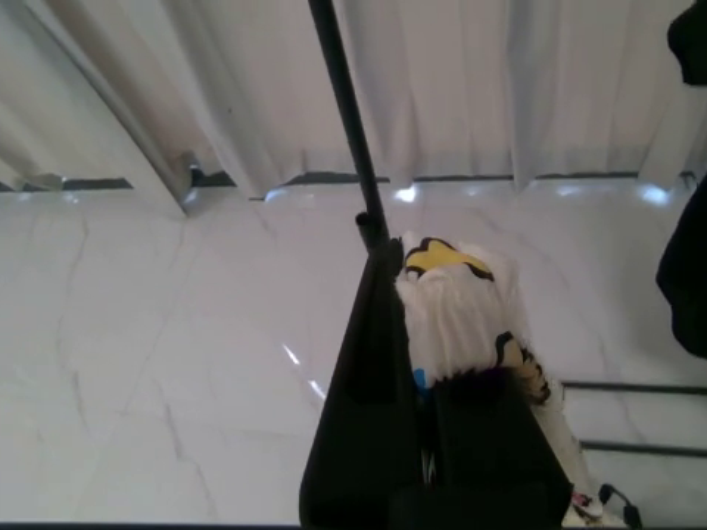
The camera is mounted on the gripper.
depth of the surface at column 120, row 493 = 51 in.
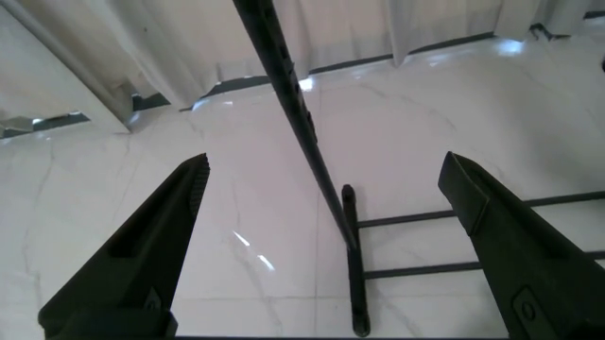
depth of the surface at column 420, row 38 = 47 in.
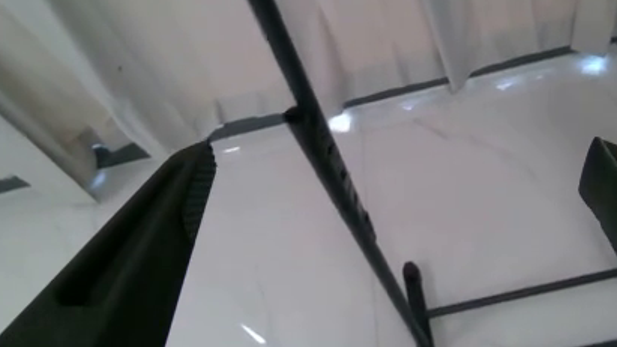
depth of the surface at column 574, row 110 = 50 in.
